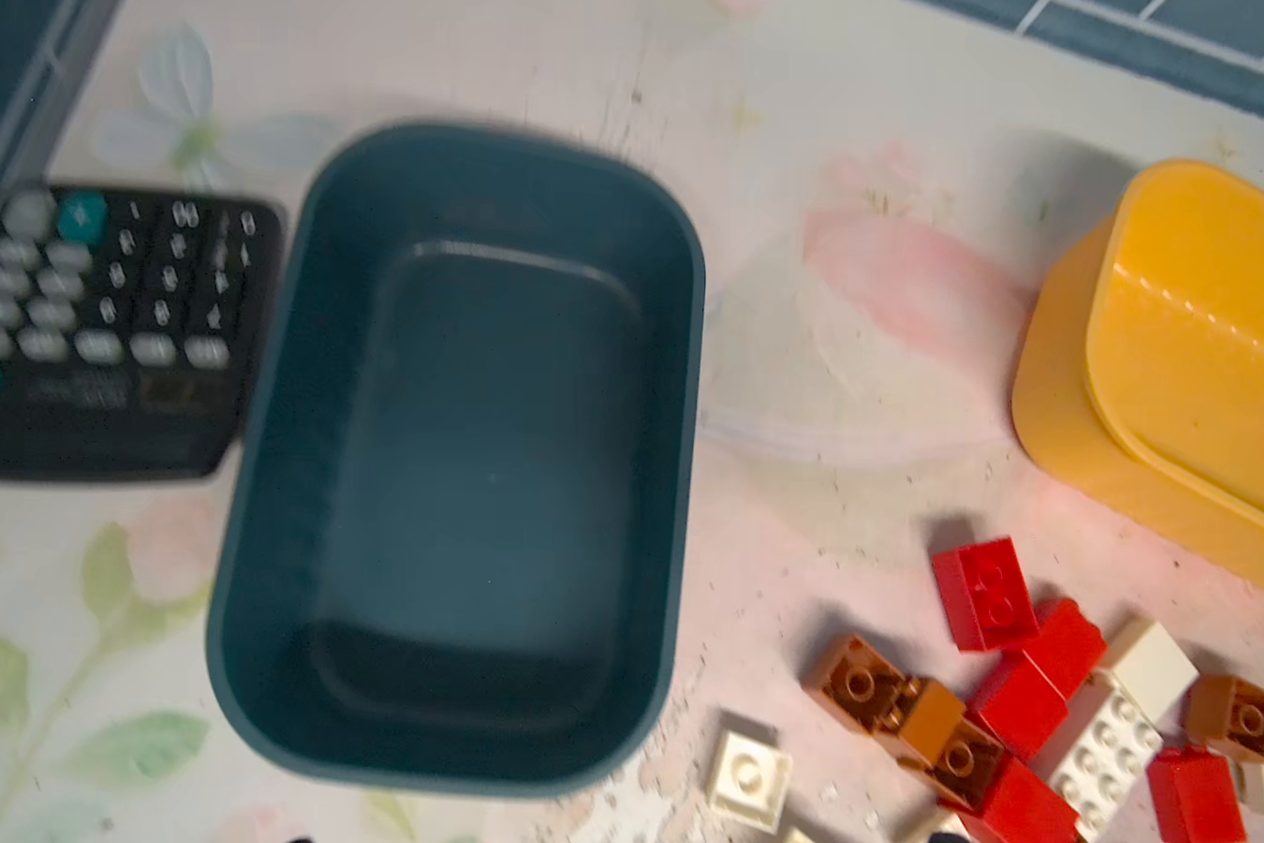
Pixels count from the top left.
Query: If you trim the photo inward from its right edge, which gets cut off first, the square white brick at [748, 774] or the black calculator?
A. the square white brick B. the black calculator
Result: A
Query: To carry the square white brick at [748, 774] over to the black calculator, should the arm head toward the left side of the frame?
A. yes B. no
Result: A
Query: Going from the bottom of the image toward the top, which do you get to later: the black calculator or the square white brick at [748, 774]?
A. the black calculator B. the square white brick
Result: A
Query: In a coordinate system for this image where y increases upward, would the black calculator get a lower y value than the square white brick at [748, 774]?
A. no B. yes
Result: A
